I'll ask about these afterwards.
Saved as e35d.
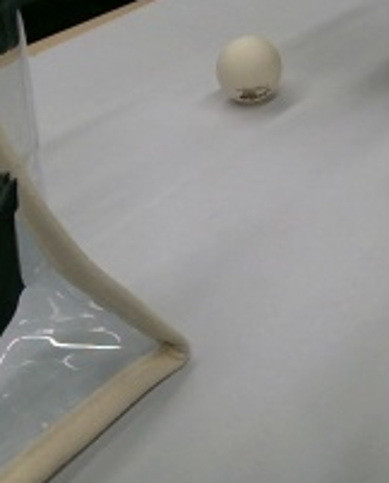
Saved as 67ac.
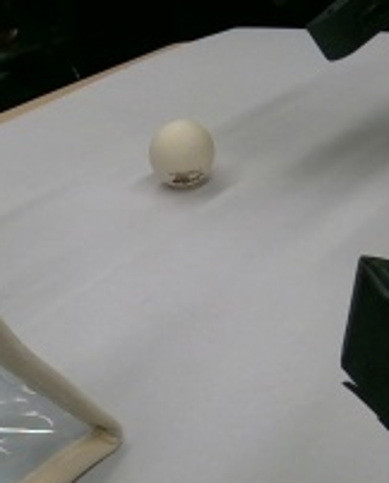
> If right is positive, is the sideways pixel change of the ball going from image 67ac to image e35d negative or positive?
positive
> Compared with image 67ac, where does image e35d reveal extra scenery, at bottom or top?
bottom
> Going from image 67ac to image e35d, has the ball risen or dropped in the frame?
risen
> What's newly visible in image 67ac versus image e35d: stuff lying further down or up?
up
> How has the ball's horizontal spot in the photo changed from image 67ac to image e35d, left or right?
right
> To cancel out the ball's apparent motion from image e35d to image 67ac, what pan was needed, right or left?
left
